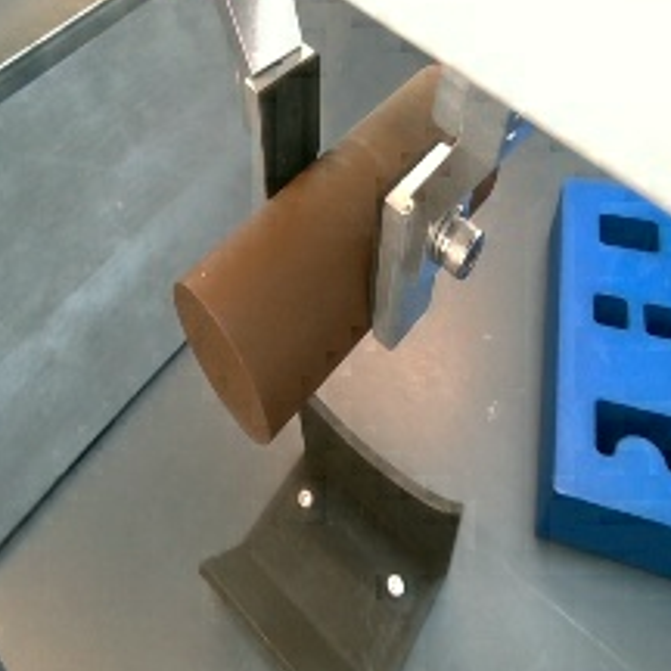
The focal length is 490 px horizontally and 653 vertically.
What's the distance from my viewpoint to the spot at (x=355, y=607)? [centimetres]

30.4

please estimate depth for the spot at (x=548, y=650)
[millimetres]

292

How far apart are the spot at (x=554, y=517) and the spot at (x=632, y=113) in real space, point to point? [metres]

0.284

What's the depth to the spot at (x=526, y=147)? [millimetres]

530

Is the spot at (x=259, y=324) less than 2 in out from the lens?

nope

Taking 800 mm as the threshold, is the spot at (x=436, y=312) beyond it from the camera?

nope

